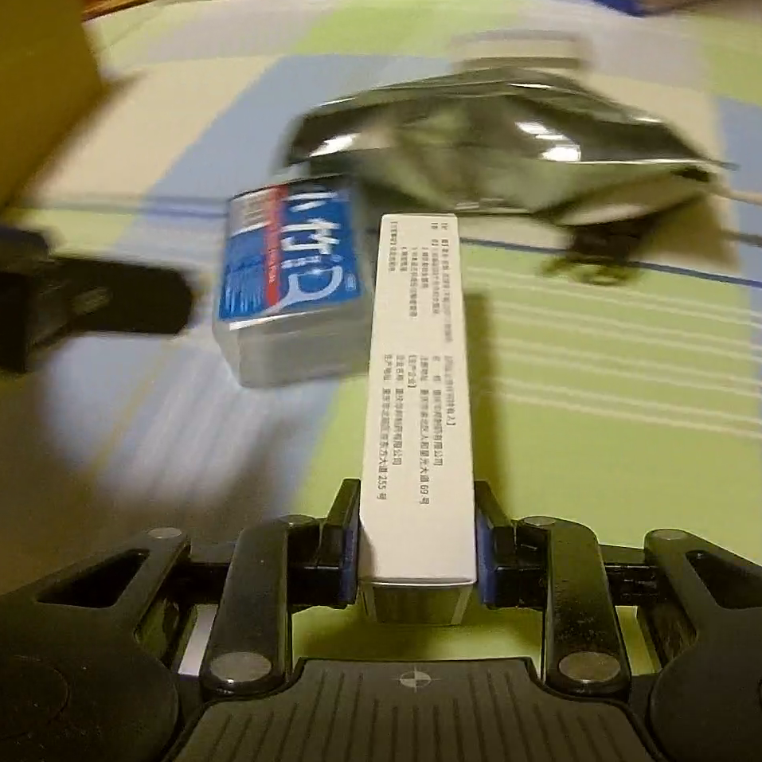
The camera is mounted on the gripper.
toward the long white box at 420,400, the camera-relative depth direction for the bag at 496,153: closer
Sliding the bag at 496,153 over to the long white box at 420,400 would move it in the image in this vertical direction: down.
